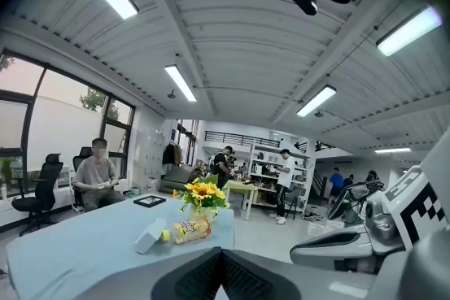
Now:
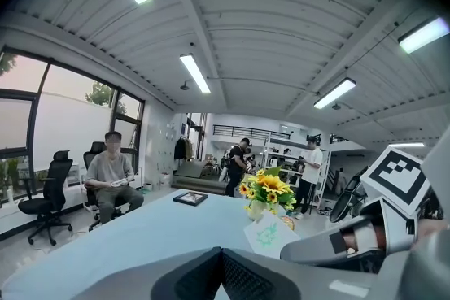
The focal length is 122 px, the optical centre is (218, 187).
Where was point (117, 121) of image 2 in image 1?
[107, 126]
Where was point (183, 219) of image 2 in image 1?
[132, 216]
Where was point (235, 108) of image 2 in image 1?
[223, 116]
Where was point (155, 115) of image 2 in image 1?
[144, 120]
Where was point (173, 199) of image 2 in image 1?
[134, 202]
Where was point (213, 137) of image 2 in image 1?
[205, 143]
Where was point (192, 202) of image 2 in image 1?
[149, 204]
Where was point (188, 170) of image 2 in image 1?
[176, 175]
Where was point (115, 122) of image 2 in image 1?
[106, 127]
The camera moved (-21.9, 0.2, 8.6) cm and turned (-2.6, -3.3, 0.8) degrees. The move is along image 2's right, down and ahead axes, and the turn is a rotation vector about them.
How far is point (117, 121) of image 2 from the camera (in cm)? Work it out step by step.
Match in image 1: (107, 126)
Lens distortion: too large to triangulate
Depth by eye ≈ 224.6 cm
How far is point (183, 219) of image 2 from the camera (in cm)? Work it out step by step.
Match in image 1: (132, 216)
Lens distortion: too large to triangulate
Depth by eye ≈ 38.5 cm
